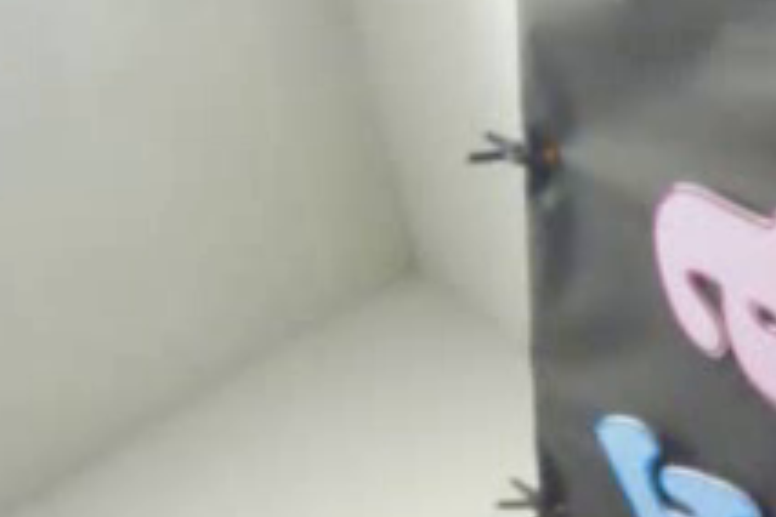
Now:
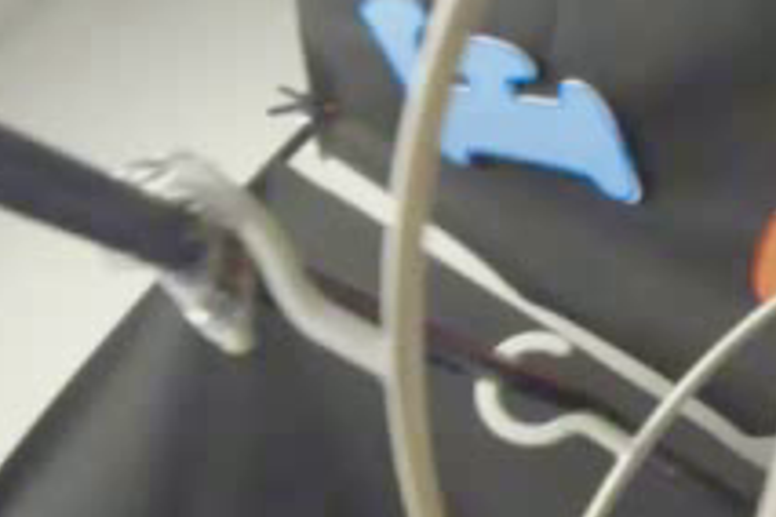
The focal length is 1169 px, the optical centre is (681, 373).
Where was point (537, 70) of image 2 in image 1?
[762, 516]
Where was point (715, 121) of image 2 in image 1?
out of view
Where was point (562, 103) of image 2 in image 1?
out of view
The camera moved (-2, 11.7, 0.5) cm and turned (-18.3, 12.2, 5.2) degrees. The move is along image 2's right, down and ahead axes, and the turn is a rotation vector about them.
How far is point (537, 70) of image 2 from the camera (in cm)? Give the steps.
Match in image 1: (762, 516)
Lens distortion: too large to triangulate
Depth by eye ≈ 103.6 cm
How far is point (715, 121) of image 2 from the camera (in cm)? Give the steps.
Match in image 1: out of view, so can't triangulate
Depth by eye ≈ 96.2 cm
